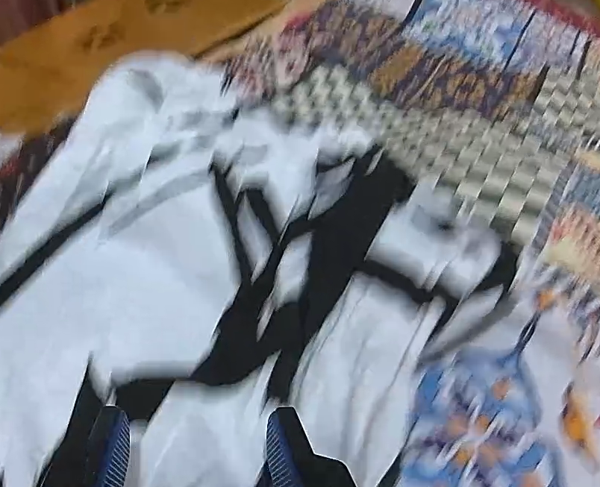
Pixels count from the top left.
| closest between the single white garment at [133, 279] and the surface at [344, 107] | The single white garment at [133, 279] |
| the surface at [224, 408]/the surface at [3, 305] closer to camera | The surface at [224, 408] |
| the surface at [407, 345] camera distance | 15.0 cm |
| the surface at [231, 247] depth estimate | 19.0 cm |
